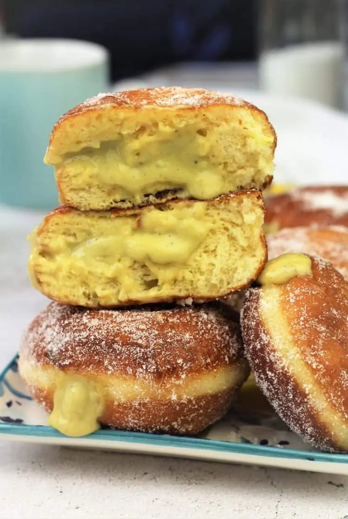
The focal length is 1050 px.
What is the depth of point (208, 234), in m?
0.38
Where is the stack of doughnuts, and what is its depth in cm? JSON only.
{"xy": [146, 259], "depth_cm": 38.0}
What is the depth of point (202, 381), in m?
0.37
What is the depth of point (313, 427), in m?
0.35
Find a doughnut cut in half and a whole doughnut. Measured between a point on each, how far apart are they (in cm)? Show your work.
Doughnut cut in half: pixel (149, 251), depth ~ 37.6 cm
Whole doughnut: pixel (139, 363), depth ~ 36.0 cm
Gap in the image plane ~ 3.9 cm
Depth gap = 37.6 - 36.0 = 1.6 cm
Distance = sqrt(gap in the image plane**2 + depth gap**2) = sqrt(3.9**2 + 1.6**2) = 4.2 cm
